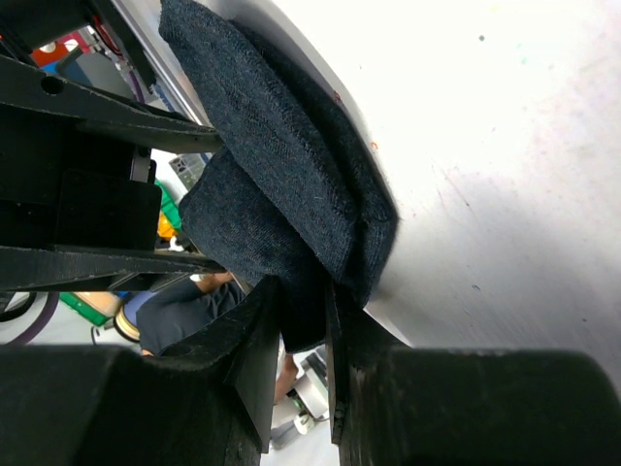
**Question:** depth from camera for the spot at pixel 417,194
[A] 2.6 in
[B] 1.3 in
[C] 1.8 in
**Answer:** A

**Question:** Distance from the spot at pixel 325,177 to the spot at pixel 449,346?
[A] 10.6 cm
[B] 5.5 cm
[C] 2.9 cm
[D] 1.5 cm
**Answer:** B

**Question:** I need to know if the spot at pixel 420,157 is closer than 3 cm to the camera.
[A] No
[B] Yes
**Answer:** A

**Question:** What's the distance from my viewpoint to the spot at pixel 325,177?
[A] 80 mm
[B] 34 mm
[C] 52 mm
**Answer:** A

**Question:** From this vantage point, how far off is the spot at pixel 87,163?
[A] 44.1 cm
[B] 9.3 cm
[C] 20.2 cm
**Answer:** C

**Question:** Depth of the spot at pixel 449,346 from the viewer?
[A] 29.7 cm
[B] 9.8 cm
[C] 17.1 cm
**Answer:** B

